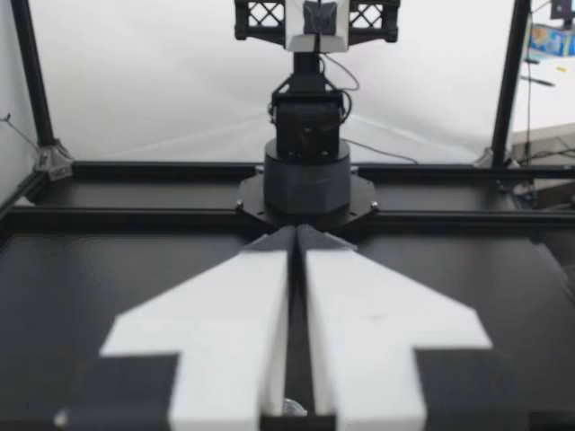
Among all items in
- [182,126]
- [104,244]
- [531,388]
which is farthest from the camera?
[182,126]

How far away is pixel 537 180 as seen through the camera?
0.93 m

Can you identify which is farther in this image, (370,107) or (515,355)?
(370,107)

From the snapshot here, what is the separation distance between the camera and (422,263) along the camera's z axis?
26.82 inches

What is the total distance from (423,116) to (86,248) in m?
0.57

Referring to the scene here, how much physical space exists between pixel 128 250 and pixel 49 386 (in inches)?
9.25

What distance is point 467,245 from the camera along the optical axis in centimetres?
71.7

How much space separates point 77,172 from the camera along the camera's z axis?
927 millimetres

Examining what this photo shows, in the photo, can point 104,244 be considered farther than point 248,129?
No

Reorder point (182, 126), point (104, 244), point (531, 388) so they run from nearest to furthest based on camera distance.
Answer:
point (531, 388) < point (104, 244) < point (182, 126)

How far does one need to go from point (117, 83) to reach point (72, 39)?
0.10 meters

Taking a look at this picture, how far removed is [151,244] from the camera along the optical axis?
0.72m

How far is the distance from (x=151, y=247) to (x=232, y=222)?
11.2cm

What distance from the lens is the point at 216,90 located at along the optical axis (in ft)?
3.27

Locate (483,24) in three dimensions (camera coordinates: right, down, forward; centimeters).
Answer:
(26.9, -28.4, 86.4)

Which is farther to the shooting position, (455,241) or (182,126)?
(182,126)

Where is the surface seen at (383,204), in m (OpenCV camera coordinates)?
(0.112, -0.012, 0.829)

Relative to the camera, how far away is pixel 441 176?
2.989ft

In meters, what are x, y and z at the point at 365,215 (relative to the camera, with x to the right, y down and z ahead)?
(0.077, 0.005, 0.737)

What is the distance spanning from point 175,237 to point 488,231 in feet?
1.33

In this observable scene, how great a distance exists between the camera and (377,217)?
75.9 centimetres

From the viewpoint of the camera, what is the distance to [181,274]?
0.66 m

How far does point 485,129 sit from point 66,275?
0.67 m
